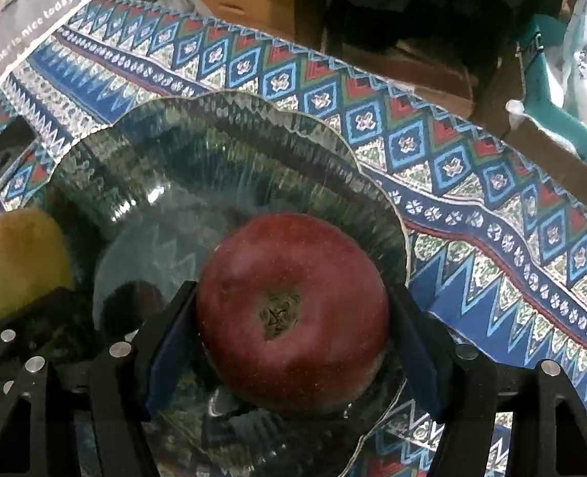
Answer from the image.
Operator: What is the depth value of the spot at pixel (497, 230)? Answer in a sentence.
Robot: The depth is 6.1 inches.
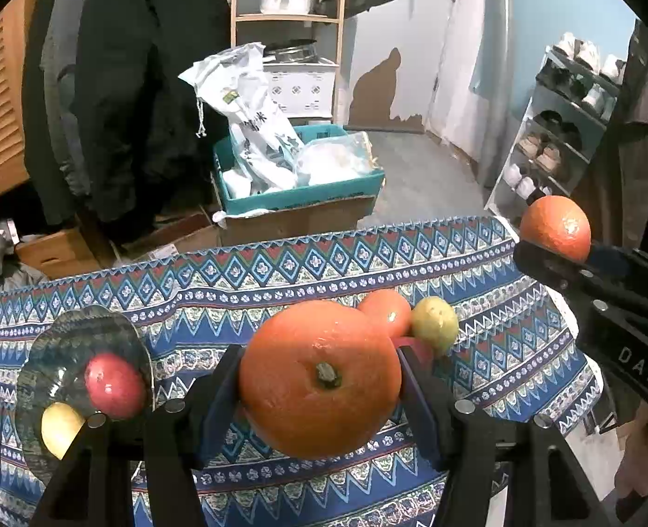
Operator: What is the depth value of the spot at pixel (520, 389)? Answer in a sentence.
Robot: The depth is 11.6 inches.
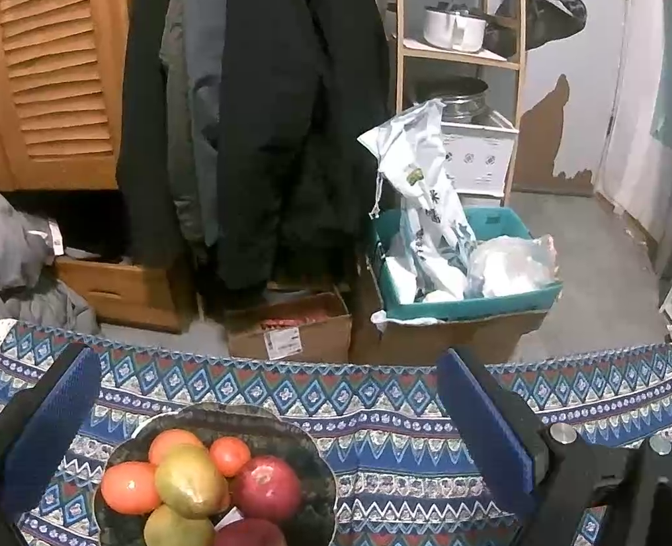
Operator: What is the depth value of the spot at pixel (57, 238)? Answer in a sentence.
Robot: The depth is 33.7 inches.
